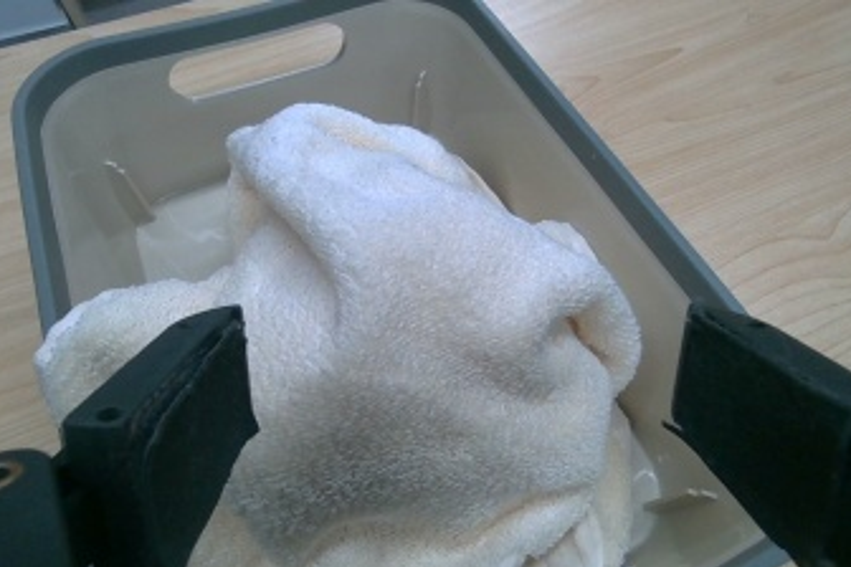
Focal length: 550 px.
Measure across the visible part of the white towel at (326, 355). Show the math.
Actual size ~ 16.7 cm
Edge pixels: (39, 355), (636, 355)
Size in the image = 636 - 39 = 597 px
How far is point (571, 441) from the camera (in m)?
0.15
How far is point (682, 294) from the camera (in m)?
0.18
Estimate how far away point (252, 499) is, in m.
0.13
